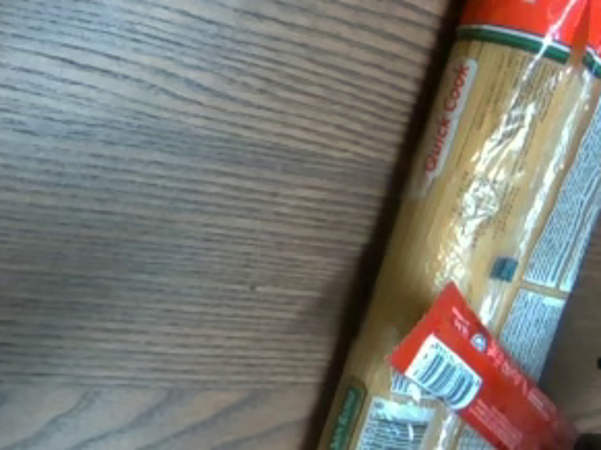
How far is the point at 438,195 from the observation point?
0.245m

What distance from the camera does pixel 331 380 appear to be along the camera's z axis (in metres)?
0.268

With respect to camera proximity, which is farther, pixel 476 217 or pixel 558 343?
pixel 558 343

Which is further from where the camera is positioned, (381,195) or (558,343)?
(558,343)

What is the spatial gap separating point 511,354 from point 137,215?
152 millimetres

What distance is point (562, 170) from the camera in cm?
25.4

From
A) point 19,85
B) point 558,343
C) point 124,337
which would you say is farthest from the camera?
point 558,343

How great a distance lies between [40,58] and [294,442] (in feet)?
0.565

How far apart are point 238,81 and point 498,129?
3.58 inches

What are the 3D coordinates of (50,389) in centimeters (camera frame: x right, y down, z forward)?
(-8.3, 5.4, 21.2)

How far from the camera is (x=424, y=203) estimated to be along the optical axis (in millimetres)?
247

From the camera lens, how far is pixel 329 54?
23.7 centimetres

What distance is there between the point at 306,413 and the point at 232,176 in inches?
4.00

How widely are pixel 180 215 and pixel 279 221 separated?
1.48 inches

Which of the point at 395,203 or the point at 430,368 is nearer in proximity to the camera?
the point at 430,368

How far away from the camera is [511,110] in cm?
24.2

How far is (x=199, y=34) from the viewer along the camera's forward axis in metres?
0.212

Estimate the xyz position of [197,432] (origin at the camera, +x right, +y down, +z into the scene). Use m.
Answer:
(-0.038, 0.076, 0.243)

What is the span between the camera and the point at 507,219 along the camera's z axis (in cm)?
25.0

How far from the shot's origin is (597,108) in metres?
0.254

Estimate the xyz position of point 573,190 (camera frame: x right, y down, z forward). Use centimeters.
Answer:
(9.7, -1.2, 26.0)

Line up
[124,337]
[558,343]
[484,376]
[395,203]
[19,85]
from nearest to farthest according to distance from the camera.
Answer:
[19,85] < [124,337] < [484,376] < [395,203] < [558,343]

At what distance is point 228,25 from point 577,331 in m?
0.221
